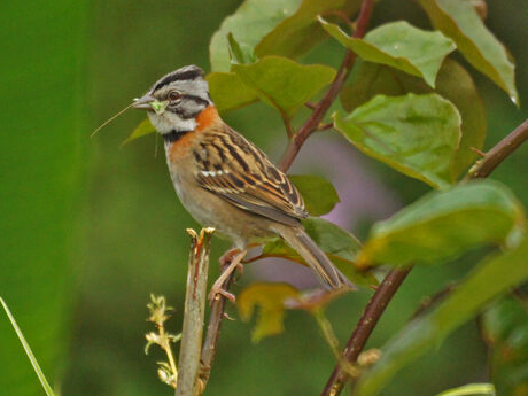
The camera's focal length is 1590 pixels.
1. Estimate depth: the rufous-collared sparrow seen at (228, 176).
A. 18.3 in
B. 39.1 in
B.
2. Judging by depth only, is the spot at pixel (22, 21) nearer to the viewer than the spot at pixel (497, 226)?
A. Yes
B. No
B.
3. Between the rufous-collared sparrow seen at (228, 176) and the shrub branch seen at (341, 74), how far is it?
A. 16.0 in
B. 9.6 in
B.
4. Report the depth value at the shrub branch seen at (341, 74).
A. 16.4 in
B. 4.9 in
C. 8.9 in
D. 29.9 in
D.
